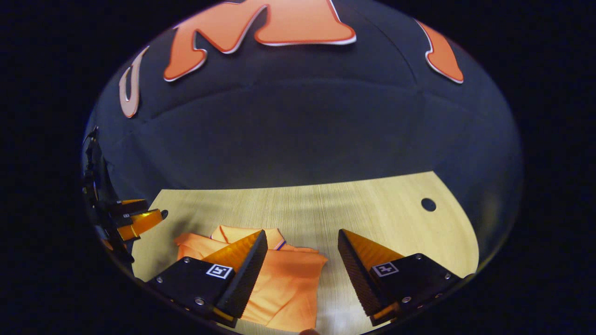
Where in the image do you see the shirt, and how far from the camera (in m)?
(288, 279), 0.186 m
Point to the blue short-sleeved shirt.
can't see any blue short-sleeved shirt
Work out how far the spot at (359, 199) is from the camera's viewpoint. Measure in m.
0.335 m
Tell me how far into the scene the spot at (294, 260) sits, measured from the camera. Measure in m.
0.219 m
